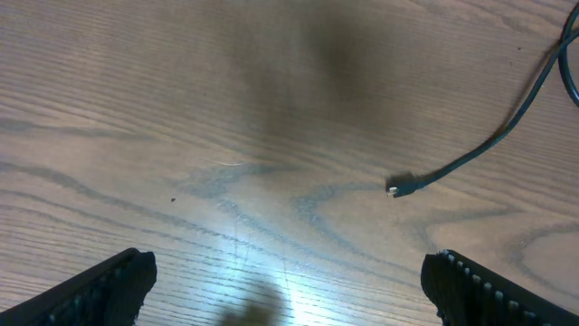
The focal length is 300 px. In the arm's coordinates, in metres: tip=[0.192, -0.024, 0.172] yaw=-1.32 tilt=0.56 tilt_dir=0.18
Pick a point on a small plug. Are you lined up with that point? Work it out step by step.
Small plug: pixel (401, 184)
Spot straight below the gripper: (282, 218)
Error right in the picture ≈ 0.114 m
Error up in the picture ≈ 0.033 m
Picture right, in the arm's axes = (cos(yaw), sin(yaw)) = (cos(-1.32), sin(-1.32)) = (0.248, -0.969)
Picture up, in the arm's axes = (-sin(yaw), cos(yaw)) = (0.969, 0.248)
Move = error right × picture right + error up × picture up = 0.114 × (0.248, -0.969) + 0.033 × (0.969, 0.248) = (0.060, -0.102) m
New position = tip + move = (0.192, -0.024) + (0.060, -0.102) = (0.252, -0.126) m
Distance to move = √(0.060² + (-0.102)²) = 0.118 m
Lined up (within 0.02 m)? 0.118 ≥ 0.02, so no
